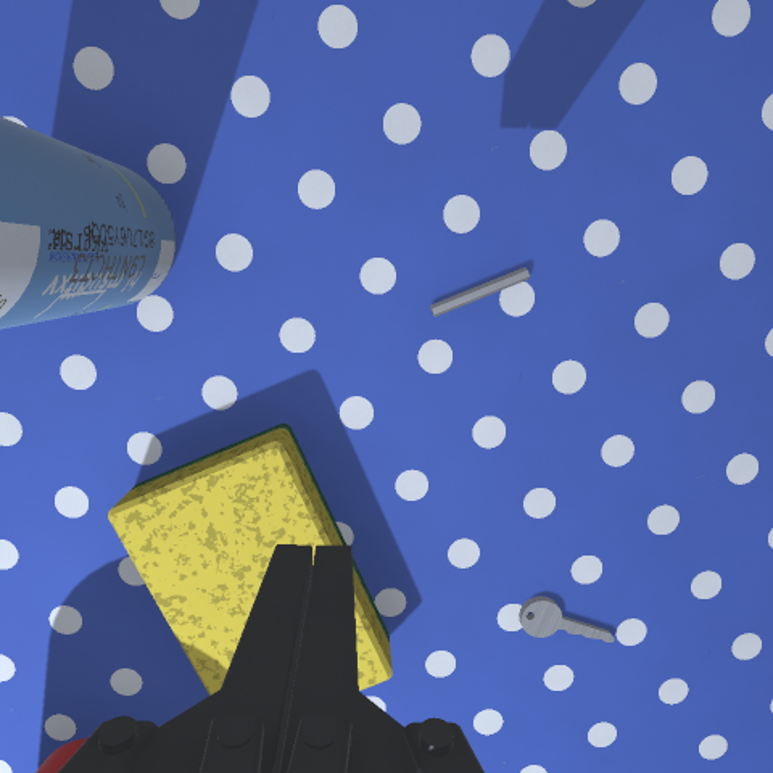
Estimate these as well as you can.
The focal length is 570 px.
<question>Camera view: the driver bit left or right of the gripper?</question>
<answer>right</answer>
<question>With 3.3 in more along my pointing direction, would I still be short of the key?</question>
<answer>yes</answer>
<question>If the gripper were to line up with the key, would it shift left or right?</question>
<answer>right</answer>
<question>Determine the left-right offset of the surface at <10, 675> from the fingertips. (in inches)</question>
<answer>5.9 in left</answer>
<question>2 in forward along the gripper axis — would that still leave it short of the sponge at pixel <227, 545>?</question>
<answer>yes</answer>
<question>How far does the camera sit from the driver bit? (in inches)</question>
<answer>~8.8 in</answer>
